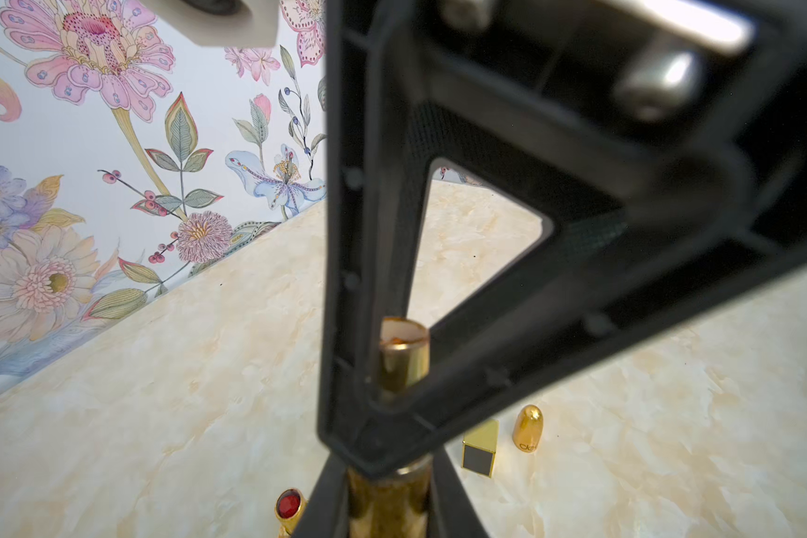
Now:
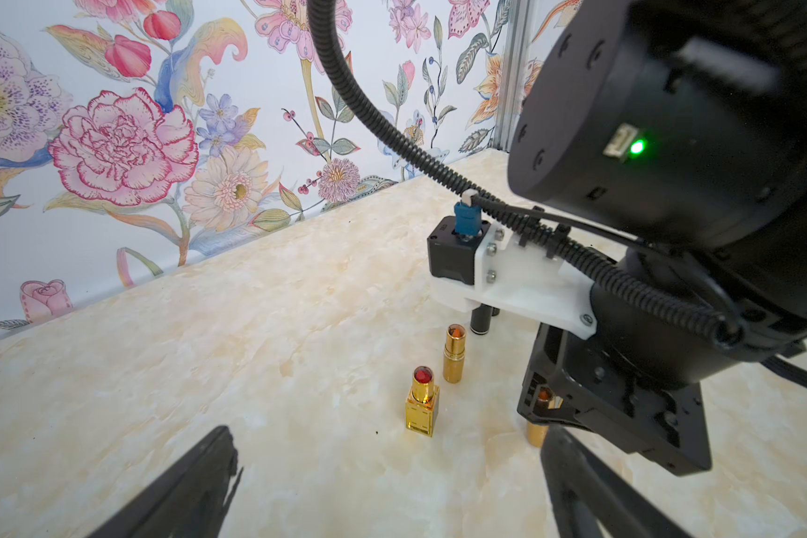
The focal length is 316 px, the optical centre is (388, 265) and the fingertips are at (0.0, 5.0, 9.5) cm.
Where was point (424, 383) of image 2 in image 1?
[290, 513]
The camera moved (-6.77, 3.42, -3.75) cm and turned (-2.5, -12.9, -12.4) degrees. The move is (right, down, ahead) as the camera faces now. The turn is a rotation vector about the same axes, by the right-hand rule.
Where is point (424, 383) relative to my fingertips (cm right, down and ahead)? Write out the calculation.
In image 1: (290, 513)
Lens distortion: small
Corrected for the turn = (290, 513) rotated by (2.5, 12.9, 12.4) degrees = (321, 461)
Disparity in x = 321 - 424 = -103 px
Pixels from centre = 321 - 388 = -67 px
Depth = (focal length * move right - pixels from centre * move ahead) / disparity = (316 * (-6.77) - (-67) * (-3.75)) / (-103) = (-2139.32 - 251.25) / (-103) = -2390.57 / (-103) = 23.2 cm
Right of the camera ≈ 2.6 cm
Down from the camera ≈ 8.2 cm
From the fingertips = (right, down, depth) - fingertips = (2.6, 8.2, 23.2) - (0.0, 5.0, 9.5) = (2.6, 3.2, 13.7) cm
Is that point where the fingertips would close? no
